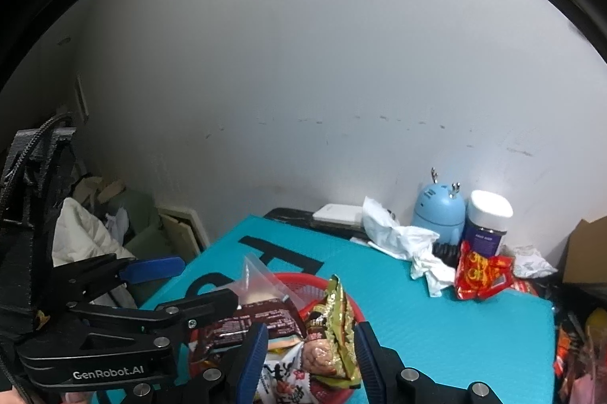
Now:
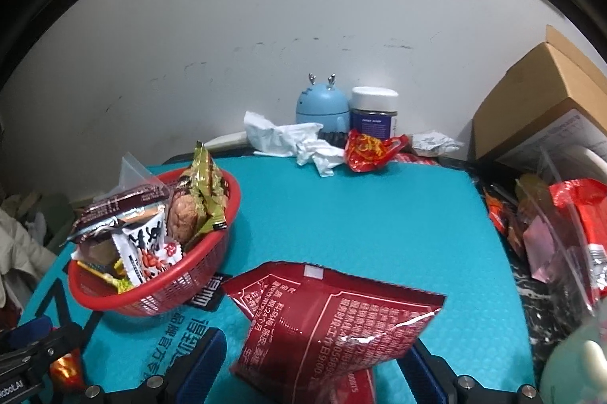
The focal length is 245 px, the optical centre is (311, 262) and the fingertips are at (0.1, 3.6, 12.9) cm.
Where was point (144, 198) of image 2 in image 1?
[280, 331]
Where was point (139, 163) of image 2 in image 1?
[263, 264]
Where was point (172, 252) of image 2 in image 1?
[300, 376]
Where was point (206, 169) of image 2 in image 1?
[341, 308]
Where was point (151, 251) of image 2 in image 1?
[285, 380]
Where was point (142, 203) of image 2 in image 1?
[278, 335]
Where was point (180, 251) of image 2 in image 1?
[308, 379]
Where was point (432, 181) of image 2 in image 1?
[522, 319]
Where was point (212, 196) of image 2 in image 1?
[346, 343]
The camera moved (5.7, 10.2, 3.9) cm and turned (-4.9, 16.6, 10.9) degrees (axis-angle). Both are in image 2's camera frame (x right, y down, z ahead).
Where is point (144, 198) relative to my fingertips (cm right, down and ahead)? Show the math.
In image 1: (280, 331)
Lens distortion: too large to triangulate
Depth by eye: about 15.5 cm
Right of the camera: about -13.2 cm
Down from the camera: about -5.1 cm
Offset = (right, down, depth) - fingertips = (-13.2, -5.1, 15.5) - (0.1, 3.6, 12.9) = (-13.3, -8.7, 2.6) cm
Would the fingertips close on that exact spot? no
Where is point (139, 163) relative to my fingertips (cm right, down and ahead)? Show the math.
In image 1: (263, 264)
Lens distortion: too large to triangulate
Depth by eye: about 19.5 cm
Right of the camera: about -18.1 cm
Down from the camera: about -10.4 cm
Offset = (right, down, depth) - fingertips = (-18.1, -10.4, 19.5) - (0.1, 3.6, 12.9) = (-18.2, -14.0, 6.6) cm
Would the fingertips close on that exact spot? no
